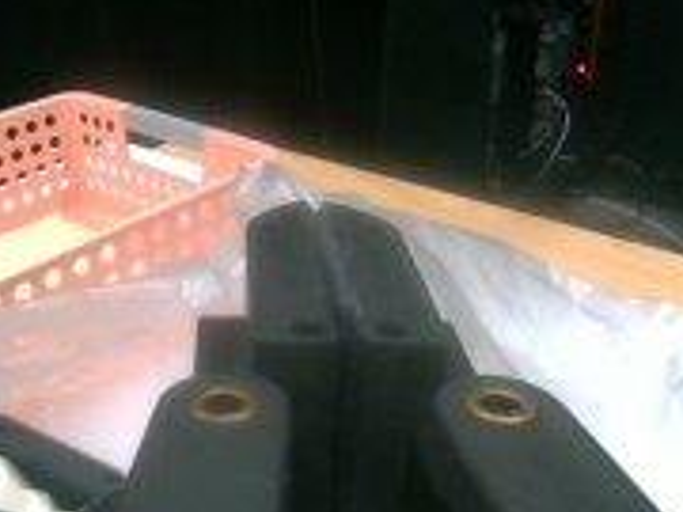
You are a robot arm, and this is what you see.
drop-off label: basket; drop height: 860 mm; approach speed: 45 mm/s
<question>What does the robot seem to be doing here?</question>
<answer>The gripper seems to be handling or moving a clear plastic bag on a table.</answer>
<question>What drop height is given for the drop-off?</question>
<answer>The drop height given is 860 mm.</answer>
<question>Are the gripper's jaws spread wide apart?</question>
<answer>No, they're closed together.</answer>
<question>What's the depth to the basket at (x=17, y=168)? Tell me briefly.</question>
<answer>It's 0.538 m away.</answer>
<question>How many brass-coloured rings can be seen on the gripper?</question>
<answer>Two rings</answer>
